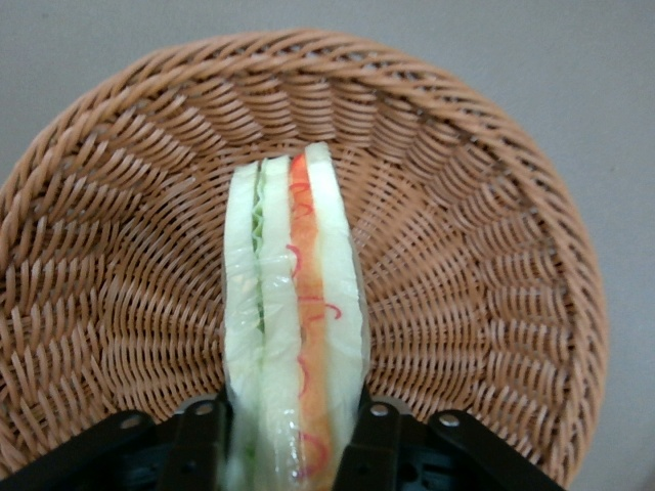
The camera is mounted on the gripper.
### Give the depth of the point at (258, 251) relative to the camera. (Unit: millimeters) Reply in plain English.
The z-distance from the camera to the point at (258, 251) is 148 mm.

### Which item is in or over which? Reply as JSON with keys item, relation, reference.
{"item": "wrapped sandwich", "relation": "in", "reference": "woven basket"}

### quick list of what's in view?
A wrapped sandwich, a round woven basket and black gripper jaws.

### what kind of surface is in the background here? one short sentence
It's a plain, smooth grey surface.

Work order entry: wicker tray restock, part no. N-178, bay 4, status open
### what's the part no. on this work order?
N-178

